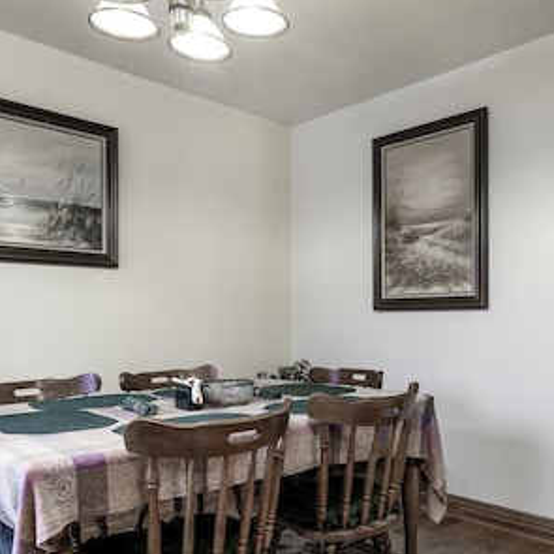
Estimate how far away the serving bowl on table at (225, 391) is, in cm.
217.0
